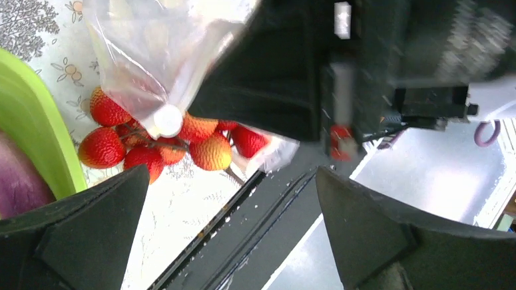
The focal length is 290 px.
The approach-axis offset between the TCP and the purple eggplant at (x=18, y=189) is 3.5 centimeters.
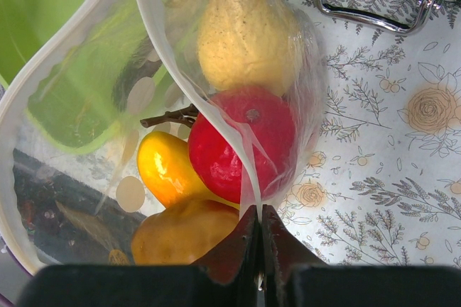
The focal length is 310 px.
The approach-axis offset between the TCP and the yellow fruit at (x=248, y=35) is 9.6 centimeters.
